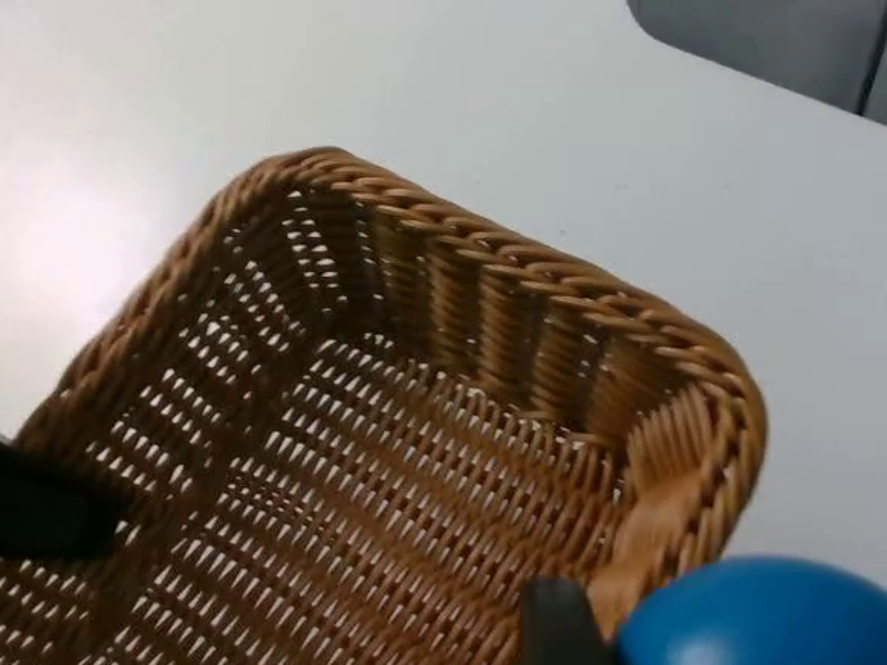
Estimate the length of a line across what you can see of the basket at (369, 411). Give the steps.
Physical size ≈ 22.3 cm
Opposite edges: (18, 440), (763, 443)
Apparent size = √((763 - 18)² + (443 - 440)²) = 745 px
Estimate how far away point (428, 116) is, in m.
0.55
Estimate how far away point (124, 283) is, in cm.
53.7
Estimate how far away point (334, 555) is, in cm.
34.8
